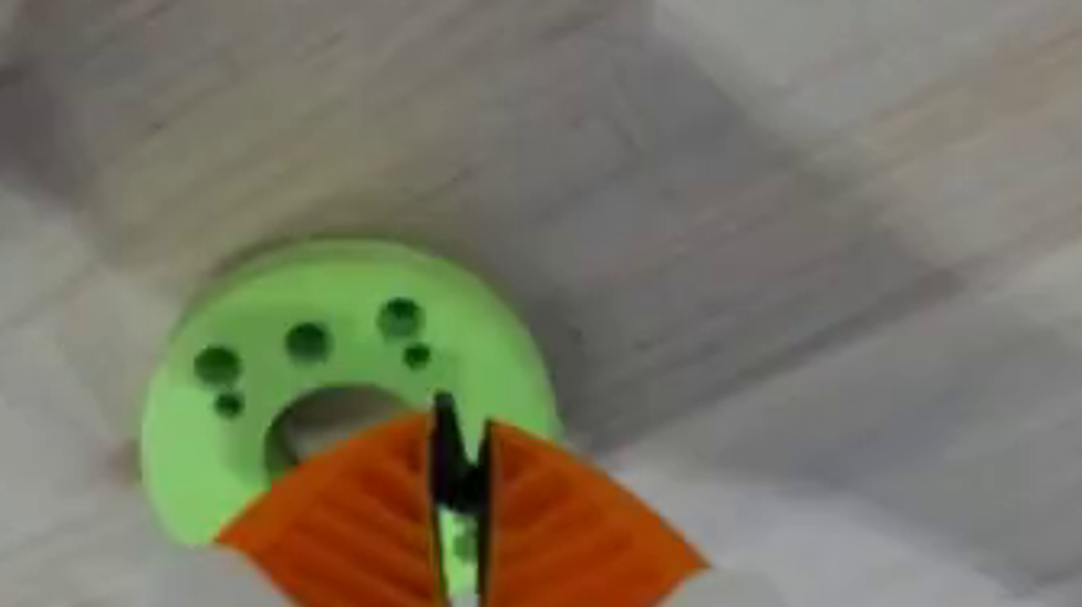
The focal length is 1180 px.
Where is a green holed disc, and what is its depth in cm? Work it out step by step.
Position in the image: (350, 314)
Opposite edges: (144, 425), (515, 314)
Apparent size = √((515 − 144)² + (425 − 314)²) = 387 px
Real size ≈ 7.9 cm
Distance = focal length × real size ÷ apparent size = 1180 × 7.9 ÷ 387 = 24.1 cm
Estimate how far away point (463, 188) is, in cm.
24.3
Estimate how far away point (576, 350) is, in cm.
26.1
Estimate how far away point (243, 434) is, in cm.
24.4
